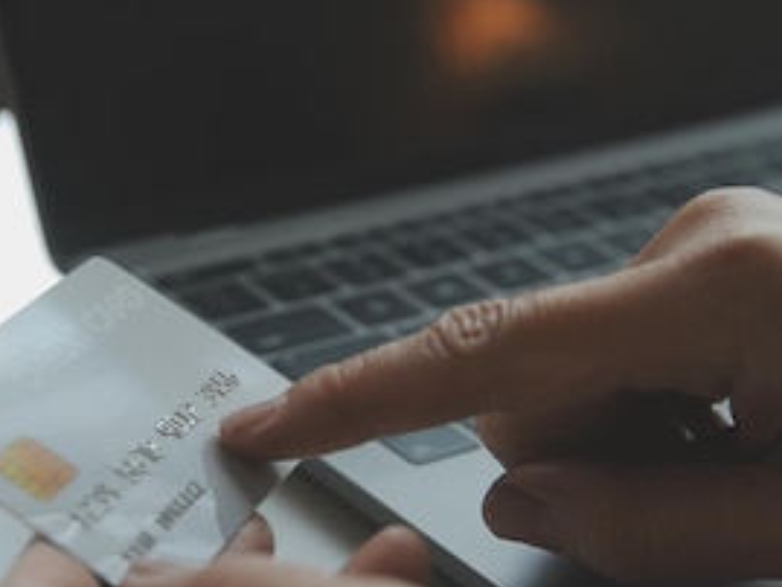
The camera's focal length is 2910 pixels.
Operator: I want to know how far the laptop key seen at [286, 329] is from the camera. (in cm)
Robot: around 63.9 cm
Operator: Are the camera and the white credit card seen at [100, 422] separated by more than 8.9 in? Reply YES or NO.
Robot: YES
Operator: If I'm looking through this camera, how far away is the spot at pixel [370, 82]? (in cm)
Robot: around 70.3 cm
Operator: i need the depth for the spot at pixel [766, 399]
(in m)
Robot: around 0.569 m
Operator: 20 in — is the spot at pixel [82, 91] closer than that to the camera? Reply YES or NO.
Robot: NO
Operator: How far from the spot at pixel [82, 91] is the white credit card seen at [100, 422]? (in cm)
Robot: around 15.4 cm
